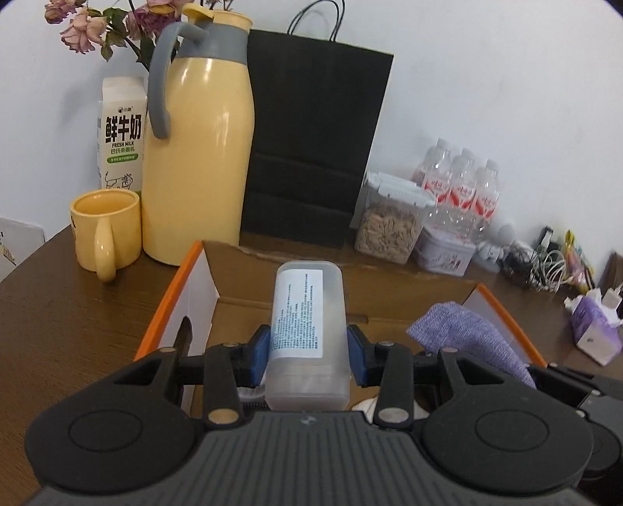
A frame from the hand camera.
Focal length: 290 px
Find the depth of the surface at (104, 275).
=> 24.9 cm
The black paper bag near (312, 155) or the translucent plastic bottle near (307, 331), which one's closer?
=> the translucent plastic bottle
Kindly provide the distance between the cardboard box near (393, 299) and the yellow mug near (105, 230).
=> 32.7 cm
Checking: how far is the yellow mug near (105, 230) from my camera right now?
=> 24.9 cm
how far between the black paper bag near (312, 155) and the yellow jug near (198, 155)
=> 19.0 cm
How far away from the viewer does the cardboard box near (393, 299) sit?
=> 32.1 cm
